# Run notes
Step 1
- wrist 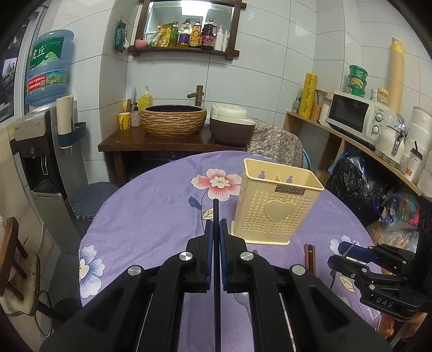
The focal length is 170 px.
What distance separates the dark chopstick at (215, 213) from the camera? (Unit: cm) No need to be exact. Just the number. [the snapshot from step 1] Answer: 13
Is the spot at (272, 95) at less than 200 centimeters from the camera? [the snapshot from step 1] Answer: yep
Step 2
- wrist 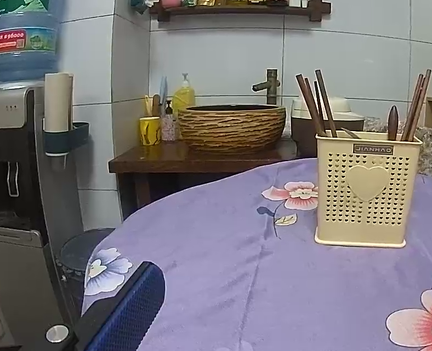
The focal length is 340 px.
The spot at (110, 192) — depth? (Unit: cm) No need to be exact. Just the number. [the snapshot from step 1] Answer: 77
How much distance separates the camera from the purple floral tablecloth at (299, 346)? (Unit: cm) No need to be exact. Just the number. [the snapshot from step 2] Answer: 27
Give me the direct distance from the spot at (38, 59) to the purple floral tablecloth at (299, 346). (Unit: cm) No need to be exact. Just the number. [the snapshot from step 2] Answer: 104
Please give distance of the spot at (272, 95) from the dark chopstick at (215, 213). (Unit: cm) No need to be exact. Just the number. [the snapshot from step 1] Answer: 132
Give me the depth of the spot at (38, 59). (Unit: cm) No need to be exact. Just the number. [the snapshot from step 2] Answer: 91
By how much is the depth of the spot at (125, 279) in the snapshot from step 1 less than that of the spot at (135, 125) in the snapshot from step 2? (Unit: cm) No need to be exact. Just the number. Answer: 125
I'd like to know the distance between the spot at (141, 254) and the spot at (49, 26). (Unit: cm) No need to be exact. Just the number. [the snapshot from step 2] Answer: 86
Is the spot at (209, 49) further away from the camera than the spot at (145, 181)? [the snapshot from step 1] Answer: yep
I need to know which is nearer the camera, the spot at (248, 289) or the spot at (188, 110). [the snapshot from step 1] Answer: spot at (248, 289)
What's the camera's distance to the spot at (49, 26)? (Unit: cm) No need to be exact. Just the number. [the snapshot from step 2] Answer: 91
